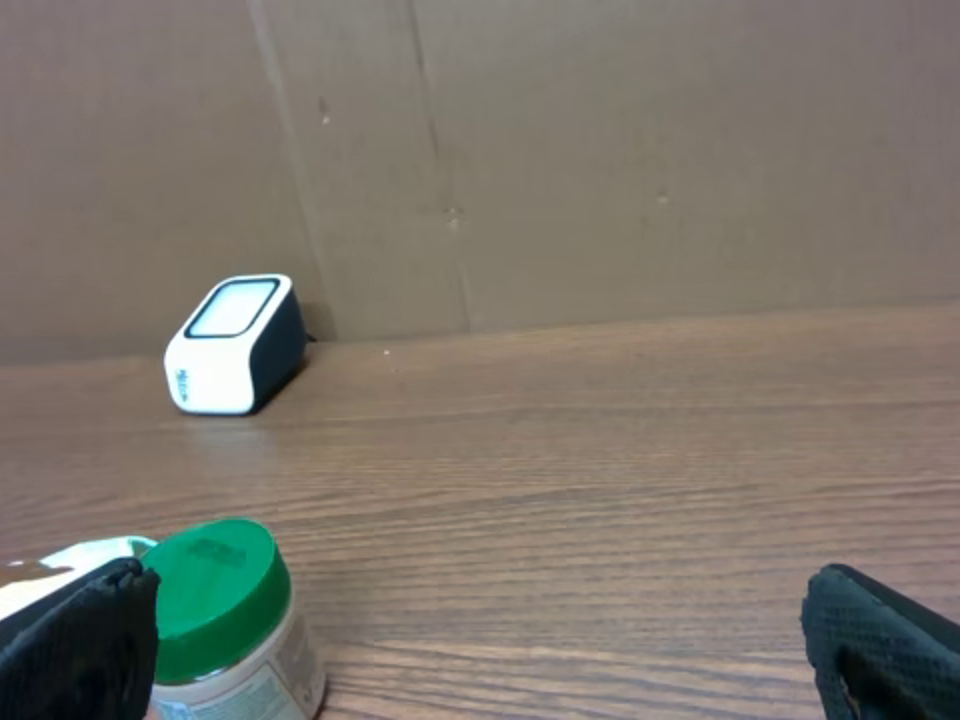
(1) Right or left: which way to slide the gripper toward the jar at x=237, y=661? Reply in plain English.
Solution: Left!
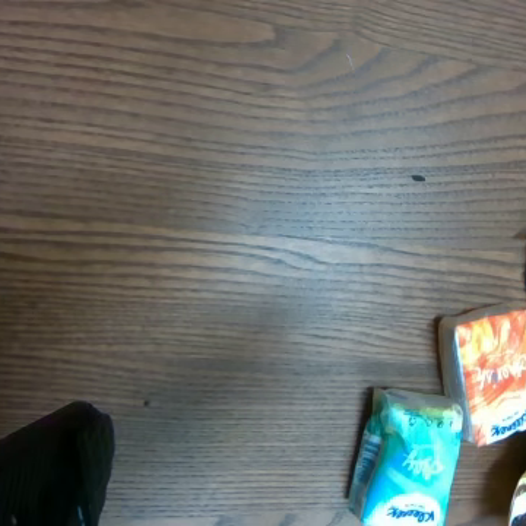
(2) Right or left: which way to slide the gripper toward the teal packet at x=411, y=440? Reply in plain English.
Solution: Right!
